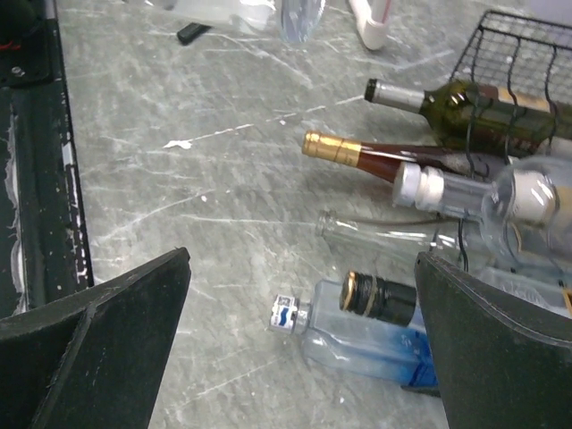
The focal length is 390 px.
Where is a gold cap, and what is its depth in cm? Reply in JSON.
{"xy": [324, 147], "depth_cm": 42.3}
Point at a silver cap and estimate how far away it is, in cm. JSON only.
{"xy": [408, 172], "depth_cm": 29.4}
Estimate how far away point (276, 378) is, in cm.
38.6
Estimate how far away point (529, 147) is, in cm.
44.5
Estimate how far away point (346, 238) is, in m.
0.401
